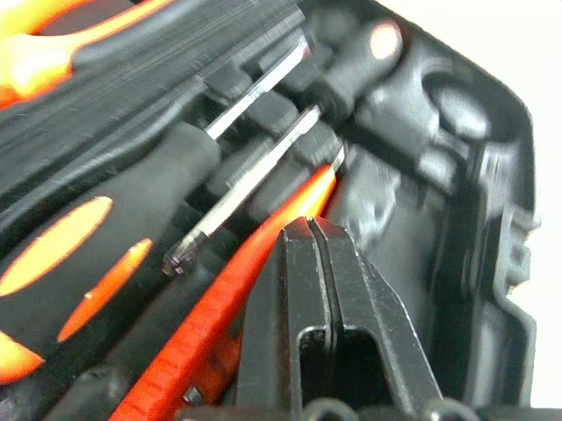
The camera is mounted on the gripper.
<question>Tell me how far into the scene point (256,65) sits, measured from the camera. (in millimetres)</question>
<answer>approx. 139 mm</answer>
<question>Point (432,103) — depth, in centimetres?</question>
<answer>approx. 16.1 cm</answer>
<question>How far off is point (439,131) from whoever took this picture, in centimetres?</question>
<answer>approx. 15.5 cm</answer>
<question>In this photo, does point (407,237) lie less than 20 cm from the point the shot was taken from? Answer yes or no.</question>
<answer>yes</answer>
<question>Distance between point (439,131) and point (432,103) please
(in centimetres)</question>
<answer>approx. 1.5 cm</answer>
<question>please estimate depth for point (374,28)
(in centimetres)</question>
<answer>approx. 17.4 cm</answer>
